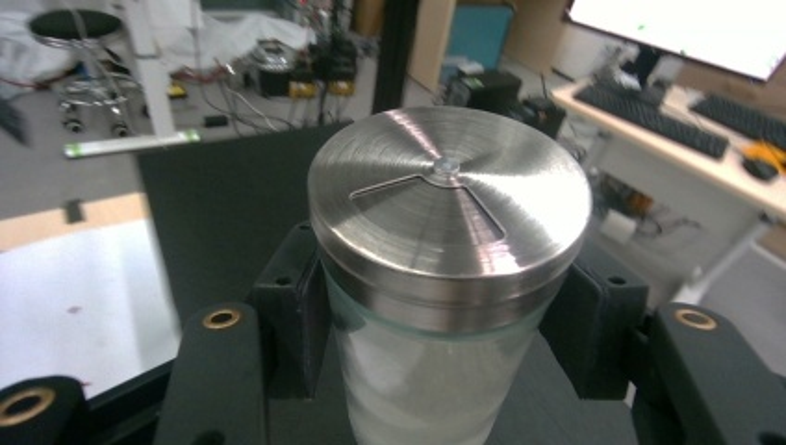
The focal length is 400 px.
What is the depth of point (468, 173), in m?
0.08
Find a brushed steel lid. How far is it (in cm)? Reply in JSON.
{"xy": [451, 199], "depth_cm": 7.6}
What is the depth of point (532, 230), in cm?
7.0
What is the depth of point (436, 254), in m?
0.07
